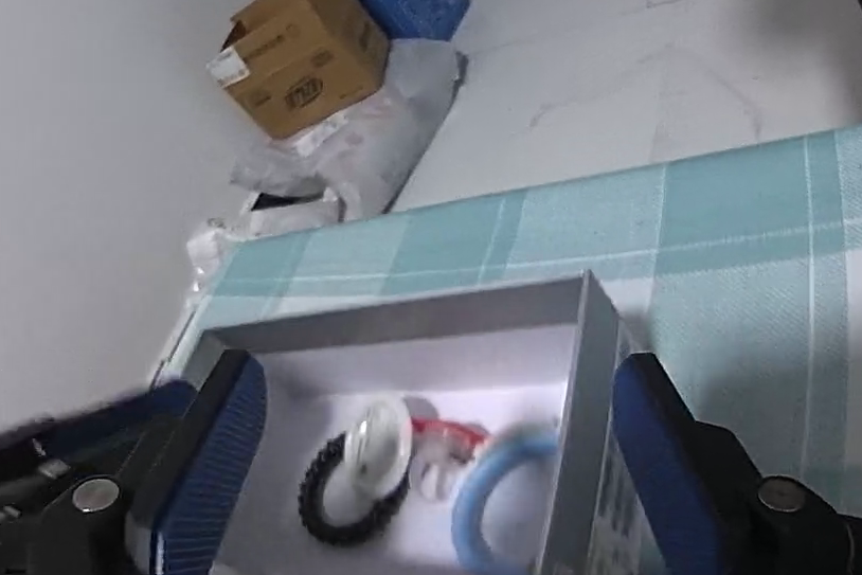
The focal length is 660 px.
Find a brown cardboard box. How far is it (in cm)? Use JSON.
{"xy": [304, 50], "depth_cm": 110.8}
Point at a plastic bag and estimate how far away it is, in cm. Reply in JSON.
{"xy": [357, 156], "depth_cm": 108.9}
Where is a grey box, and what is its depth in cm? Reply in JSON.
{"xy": [527, 352], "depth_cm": 21.2}
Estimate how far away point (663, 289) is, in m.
0.229
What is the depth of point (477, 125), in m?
1.150
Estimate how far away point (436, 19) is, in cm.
137.6
